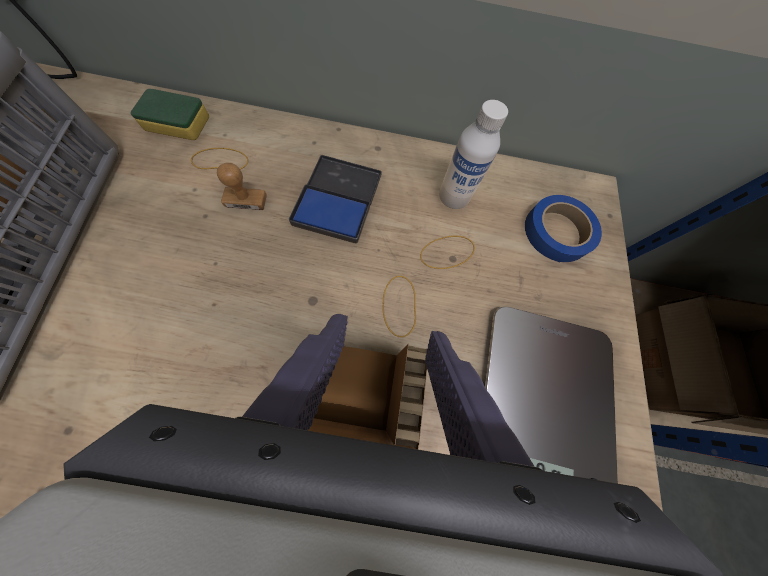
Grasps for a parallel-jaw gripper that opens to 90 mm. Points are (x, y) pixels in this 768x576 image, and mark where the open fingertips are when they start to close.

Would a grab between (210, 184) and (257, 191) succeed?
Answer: Yes

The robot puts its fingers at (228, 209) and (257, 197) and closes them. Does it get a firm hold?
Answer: No

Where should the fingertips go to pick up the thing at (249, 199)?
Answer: [[216, 179], [257, 183]]

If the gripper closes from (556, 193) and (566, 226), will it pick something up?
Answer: Yes

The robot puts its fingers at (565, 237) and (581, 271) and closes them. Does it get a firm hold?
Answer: Yes

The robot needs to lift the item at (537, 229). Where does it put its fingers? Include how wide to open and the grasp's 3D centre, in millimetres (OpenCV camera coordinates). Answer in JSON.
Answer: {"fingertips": [[570, 241], [590, 259]], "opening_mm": 41, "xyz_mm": [318, -61, 457]}

